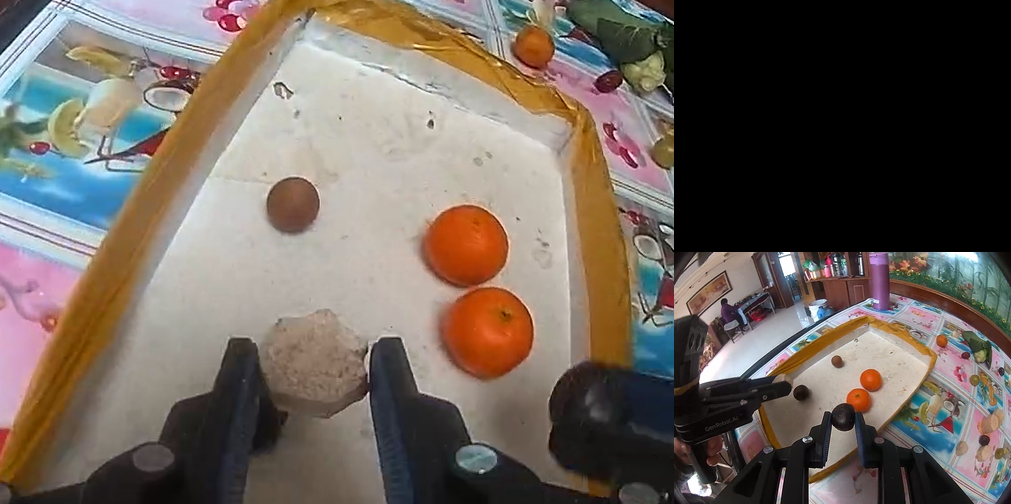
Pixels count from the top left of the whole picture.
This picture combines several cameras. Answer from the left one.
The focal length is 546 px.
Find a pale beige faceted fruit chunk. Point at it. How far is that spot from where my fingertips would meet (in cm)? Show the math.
Where the fingertips would meet: at (310, 356), depth ≈ 13.1 cm
Pale beige faceted fruit chunk: at (316, 360), depth ≈ 11.3 cm
Forward = object depth - fingertip depth = 11.3 - 13.1 = -1.8 cm
Right of the fingertips ≈ 0.1 cm
Down from the fingertips ≈ -0.4 cm
Straight-line distance = √(forward² + right² + down²) = √((-1.8)² + 0.1² + (-0.4)²) = 1.8 cm
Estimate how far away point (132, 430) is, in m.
0.160
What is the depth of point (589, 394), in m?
0.132
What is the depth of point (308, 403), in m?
0.110
